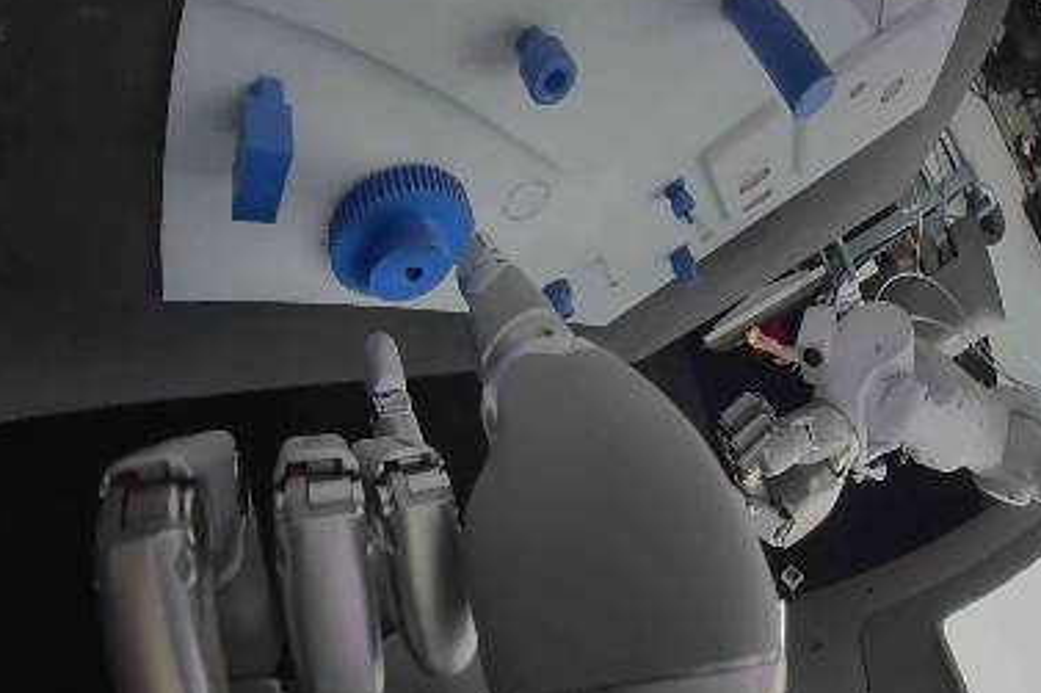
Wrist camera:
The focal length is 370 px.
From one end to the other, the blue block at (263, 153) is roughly 0.030 meters.
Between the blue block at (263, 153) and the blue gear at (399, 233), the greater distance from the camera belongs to the blue gear.
